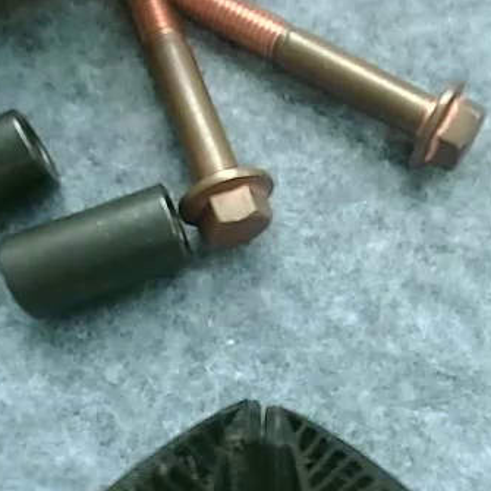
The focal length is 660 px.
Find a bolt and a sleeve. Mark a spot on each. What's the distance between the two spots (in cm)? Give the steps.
Bolt: pixel (186, 87), depth: about 14.2 cm
Sleeve: pixel (94, 248), depth: about 12.9 cm
Offset across the image: about 3.9 cm
Depth offset = 14.2 - 12.9 = 1.3 cm
Distance = sqrt(offset across the image^2 + depth offset^2) = sqrt(3.9^2 + 1.3^2) = 4.1 cm
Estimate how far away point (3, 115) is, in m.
0.133
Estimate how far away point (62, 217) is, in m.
0.134
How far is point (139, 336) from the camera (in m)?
0.140
